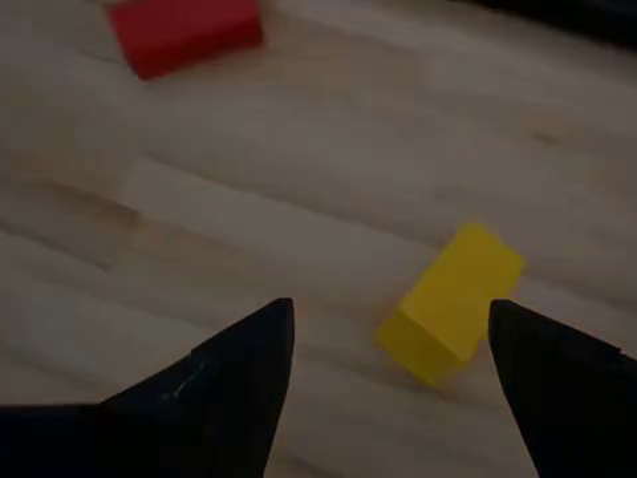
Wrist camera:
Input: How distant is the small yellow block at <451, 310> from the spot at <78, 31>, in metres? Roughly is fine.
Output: approx. 0.21 metres
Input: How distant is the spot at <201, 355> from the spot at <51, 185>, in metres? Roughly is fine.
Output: approx. 0.15 metres
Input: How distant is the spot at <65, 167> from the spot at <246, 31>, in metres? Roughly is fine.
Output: approx. 0.10 metres
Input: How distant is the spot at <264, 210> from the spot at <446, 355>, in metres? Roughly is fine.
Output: approx. 0.09 metres
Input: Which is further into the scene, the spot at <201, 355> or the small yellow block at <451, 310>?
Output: the small yellow block at <451, 310>
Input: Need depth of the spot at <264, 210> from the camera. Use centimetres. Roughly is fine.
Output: approx. 18 centimetres
